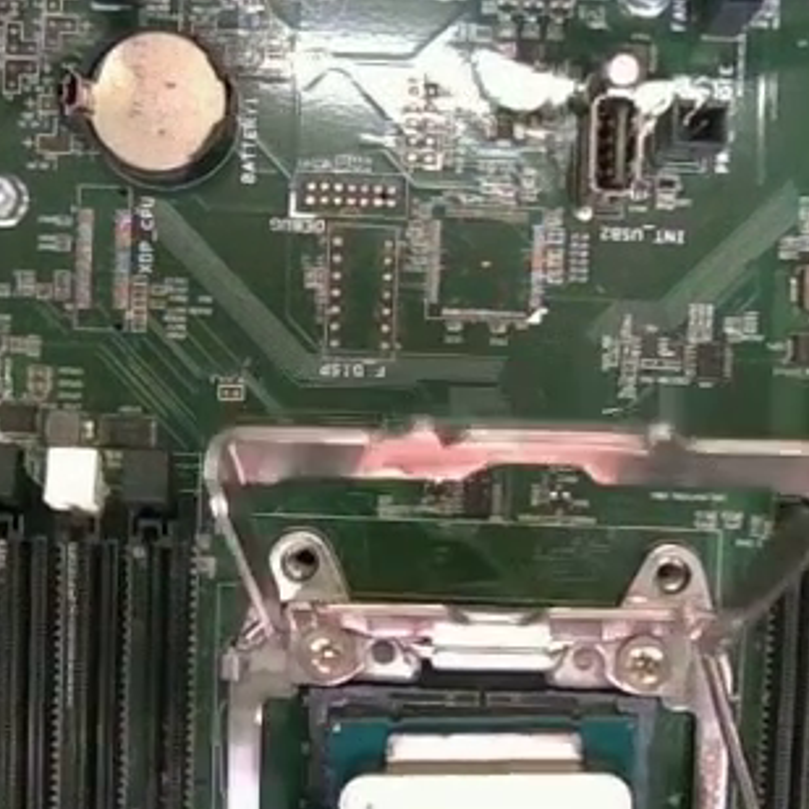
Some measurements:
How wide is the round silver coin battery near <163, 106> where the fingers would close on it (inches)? roughly 0.8 inches
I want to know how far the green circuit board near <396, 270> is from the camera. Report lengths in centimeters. roughly 15.8 centimeters
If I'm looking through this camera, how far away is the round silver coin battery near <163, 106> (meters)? roughly 0.150 meters
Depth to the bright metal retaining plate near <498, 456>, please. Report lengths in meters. roughly 0.159 meters
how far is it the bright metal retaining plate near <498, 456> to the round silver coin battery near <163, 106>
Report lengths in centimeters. roughly 7.1 centimeters
